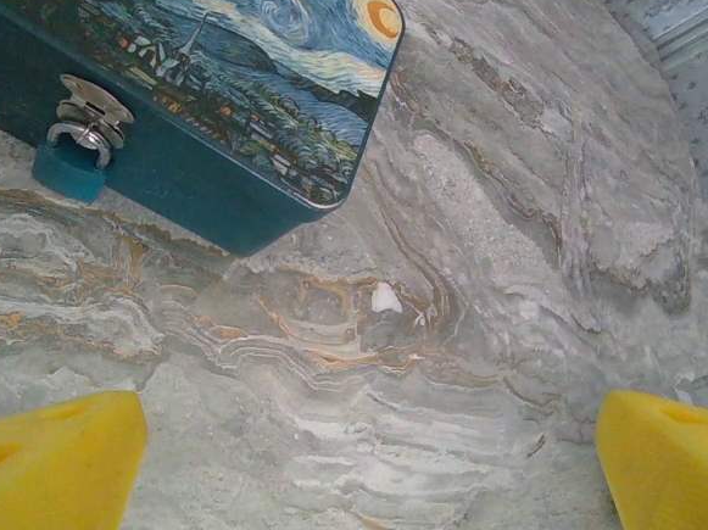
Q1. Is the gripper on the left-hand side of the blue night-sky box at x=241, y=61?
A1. no

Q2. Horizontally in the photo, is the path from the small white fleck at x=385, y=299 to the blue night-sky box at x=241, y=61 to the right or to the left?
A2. left

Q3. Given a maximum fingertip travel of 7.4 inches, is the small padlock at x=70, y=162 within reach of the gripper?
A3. yes

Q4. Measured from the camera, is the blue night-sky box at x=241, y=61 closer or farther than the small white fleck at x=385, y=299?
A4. closer

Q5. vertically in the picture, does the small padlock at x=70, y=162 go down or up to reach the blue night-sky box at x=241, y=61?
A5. up

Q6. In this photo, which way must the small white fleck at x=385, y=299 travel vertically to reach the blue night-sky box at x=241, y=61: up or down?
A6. up

